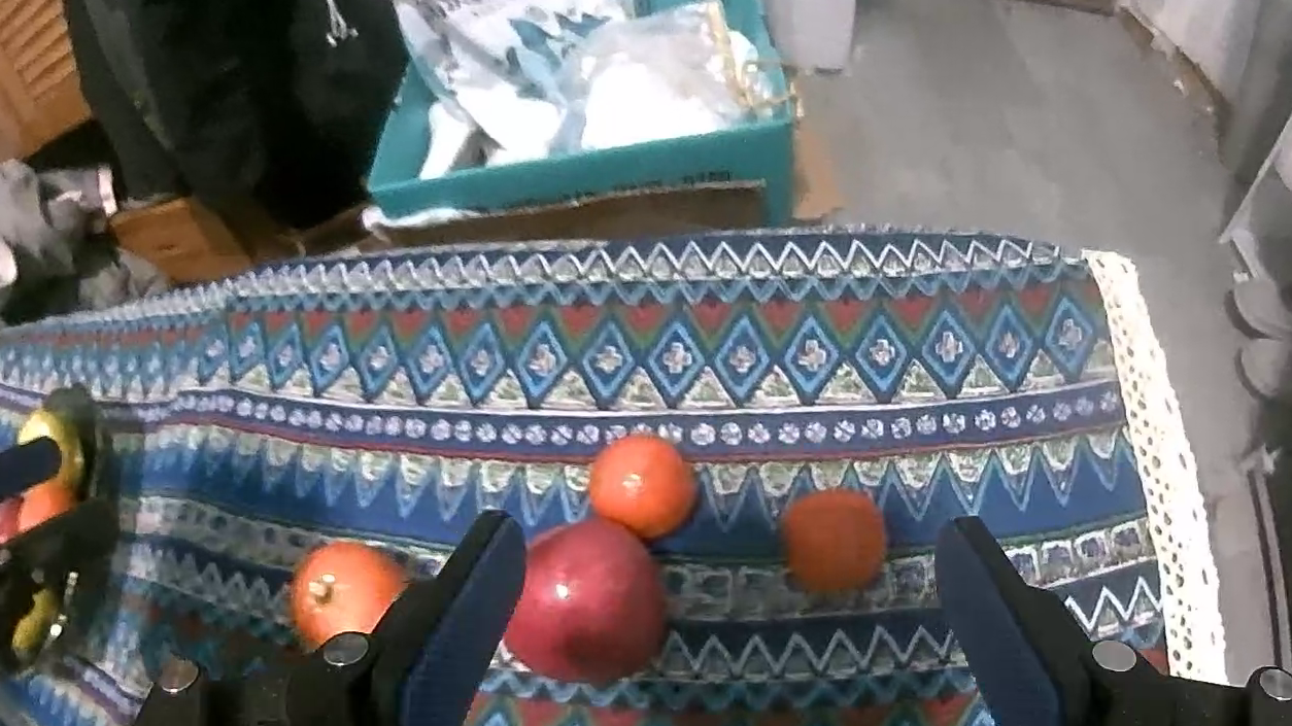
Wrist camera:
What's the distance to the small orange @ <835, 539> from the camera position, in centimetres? 24.6 centimetres
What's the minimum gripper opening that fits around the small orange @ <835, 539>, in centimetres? 4.3 centimetres
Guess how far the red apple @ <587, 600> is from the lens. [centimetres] 21.4 centimetres
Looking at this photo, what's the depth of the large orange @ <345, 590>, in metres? 0.224 metres
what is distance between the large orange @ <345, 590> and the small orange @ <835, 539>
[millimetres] 210 millimetres
